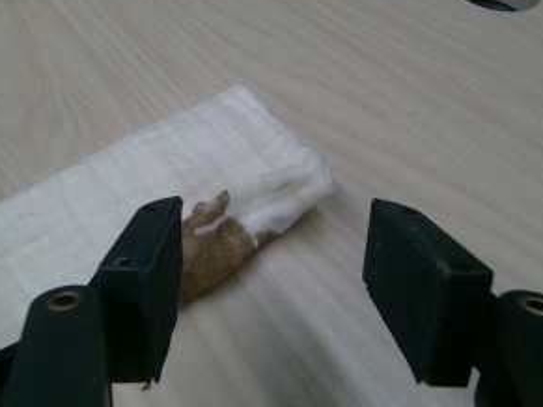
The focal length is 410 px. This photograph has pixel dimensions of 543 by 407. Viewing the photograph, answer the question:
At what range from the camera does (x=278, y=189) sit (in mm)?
158

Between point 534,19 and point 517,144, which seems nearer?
point 517,144

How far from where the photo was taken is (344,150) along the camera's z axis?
18.5 cm

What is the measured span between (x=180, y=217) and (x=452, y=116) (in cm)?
15.6

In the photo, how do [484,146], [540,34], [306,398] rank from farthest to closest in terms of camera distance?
[540,34] > [484,146] > [306,398]

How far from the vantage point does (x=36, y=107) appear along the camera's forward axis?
0.19 m

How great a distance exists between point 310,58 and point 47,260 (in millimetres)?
162

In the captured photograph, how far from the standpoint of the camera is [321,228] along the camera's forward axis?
16.2 cm

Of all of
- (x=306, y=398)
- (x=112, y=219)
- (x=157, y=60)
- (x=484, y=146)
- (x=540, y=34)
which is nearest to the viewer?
(x=306, y=398)

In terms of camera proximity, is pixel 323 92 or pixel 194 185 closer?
pixel 194 185

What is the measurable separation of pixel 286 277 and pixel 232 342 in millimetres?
30

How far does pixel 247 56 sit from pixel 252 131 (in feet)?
0.21

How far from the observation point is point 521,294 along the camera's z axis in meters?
0.07

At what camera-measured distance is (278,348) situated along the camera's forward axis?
0.14 meters

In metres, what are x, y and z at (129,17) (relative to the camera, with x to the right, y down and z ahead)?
(-0.086, -0.113, 0.237)

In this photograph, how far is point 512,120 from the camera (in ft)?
0.65

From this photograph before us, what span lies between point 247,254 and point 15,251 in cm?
9.0

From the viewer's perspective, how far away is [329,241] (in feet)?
0.52

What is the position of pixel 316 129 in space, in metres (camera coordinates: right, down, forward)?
(0.020, -0.034, 0.191)

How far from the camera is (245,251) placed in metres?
0.15

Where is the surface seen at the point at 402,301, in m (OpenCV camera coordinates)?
(0.026, 0.020, 0.086)

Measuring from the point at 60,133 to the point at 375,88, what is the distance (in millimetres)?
156
